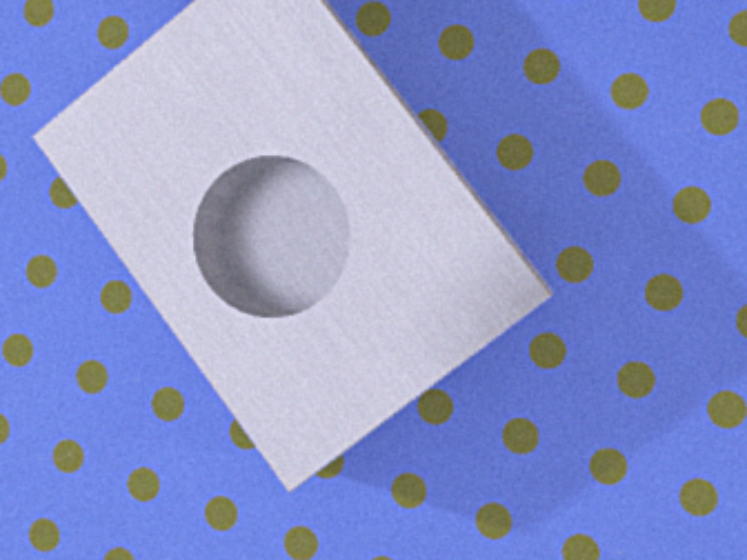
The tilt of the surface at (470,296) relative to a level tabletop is 0°.
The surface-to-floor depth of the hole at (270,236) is 2.7 centimeters.
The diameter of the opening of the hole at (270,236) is 4.7 centimeters.
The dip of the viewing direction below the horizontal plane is 80°.
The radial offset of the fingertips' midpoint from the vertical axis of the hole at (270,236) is 8.7 centimeters.
